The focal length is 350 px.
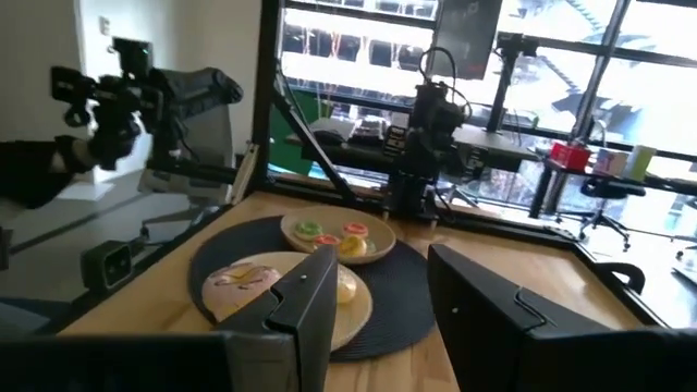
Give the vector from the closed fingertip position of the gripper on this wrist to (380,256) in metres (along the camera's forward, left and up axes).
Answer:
(0.458, -0.031, -0.075)

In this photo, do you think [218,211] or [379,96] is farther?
[379,96]

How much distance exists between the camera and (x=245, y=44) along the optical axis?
304.3cm

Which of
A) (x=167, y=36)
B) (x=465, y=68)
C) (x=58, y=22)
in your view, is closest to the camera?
(x=465, y=68)

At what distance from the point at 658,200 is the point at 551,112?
1.407 meters

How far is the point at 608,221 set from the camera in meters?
3.498

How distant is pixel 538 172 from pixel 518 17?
1393mm

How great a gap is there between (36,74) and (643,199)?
206.22 inches

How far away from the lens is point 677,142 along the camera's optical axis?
320.8 centimetres

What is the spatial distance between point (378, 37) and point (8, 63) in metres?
2.810

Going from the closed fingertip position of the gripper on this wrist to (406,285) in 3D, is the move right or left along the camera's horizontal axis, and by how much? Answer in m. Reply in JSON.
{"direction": "right", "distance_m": 0.069}

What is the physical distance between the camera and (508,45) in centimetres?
144.0

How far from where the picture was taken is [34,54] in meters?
2.404

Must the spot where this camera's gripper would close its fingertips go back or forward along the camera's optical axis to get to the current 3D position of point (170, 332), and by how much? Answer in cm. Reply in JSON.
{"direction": "forward", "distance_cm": 26.8}

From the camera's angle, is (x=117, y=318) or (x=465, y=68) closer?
(x=117, y=318)

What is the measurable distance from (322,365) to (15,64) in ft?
11.284

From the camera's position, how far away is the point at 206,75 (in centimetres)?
90.7

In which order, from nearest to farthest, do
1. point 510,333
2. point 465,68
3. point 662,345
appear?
point 662,345
point 510,333
point 465,68

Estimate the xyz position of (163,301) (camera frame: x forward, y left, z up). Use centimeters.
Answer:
(42.0, 22.8, -12.3)

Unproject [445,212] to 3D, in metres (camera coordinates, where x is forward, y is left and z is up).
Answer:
(0.829, -0.213, -0.035)

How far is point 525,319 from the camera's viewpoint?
0.202ft

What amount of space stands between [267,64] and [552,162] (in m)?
2.415

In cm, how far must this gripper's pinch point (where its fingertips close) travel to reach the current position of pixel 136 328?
38.0

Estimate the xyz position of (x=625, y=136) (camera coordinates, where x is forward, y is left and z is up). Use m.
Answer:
(3.264, -2.523, 0.570)

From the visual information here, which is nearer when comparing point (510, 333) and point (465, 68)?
point (510, 333)

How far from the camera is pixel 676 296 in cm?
266.0

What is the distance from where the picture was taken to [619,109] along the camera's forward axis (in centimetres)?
321.5
